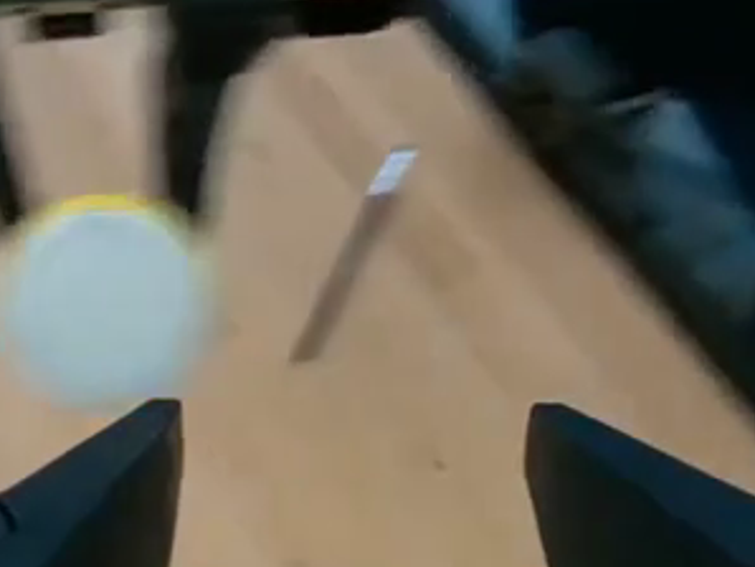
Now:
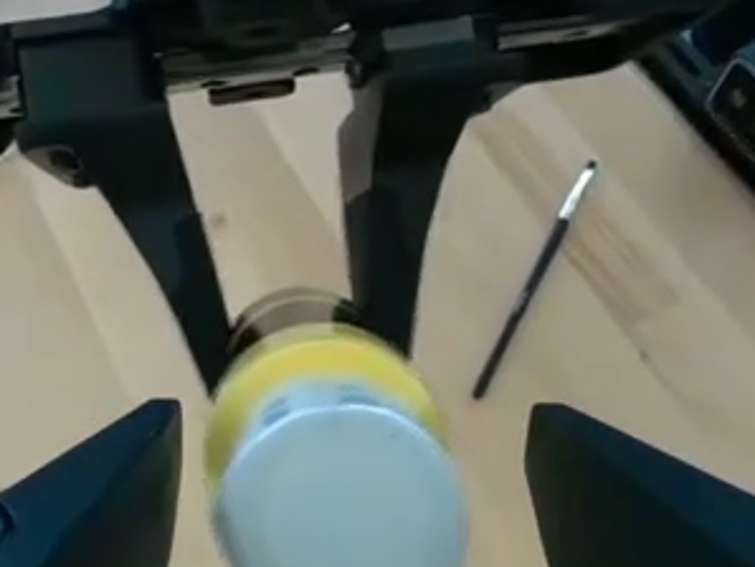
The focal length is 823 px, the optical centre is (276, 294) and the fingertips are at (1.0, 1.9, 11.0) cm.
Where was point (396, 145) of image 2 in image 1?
[189, 69]
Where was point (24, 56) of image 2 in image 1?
out of view
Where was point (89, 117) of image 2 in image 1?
out of view
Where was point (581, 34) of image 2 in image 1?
out of view
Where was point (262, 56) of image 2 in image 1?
out of view
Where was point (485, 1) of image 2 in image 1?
out of view
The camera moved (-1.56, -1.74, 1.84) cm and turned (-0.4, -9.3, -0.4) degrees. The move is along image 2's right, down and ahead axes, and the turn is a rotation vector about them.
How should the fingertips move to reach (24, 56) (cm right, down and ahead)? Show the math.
In image 1: out of view, so can't triangulate
Depth by eye ~ 15.5 cm
Right of the camera = (x - centre x) * depth / focal length = (24 - 276) * 15.5 / 823 = -4.7 cm
Down from the camera = (y - centre y) * depth / focal length = (56 - 294) * 15.5 / 823 = -4.5 cm
From the fingertips = (right, down, depth) - fingertips = (-4.7, -4.5, 15.5) - (1.0, 1.9, 11.0) = (-5.7, -6.4, 4.5) cm
Is that point where the fingertips would close? no
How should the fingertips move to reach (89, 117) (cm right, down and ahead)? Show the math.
In image 1: out of view, so can't triangulate
Depth by eye ~ 15.2 cm
Right of the camera = (x - centre x) * depth / focal length = (89 - 276) * 15.2 / 823 = -3.5 cm
Down from the camera = (y - centre y) * depth / focal length = (117 - 294) * 15.2 / 823 = -3.3 cm
From the fingertips = (right, down, depth) - fingertips = (-3.5, -3.3, 15.2) - (1.0, 1.9, 11.0) = (-4.5, -5.2, 4.2) cm
Is that point where the fingertips would close? no
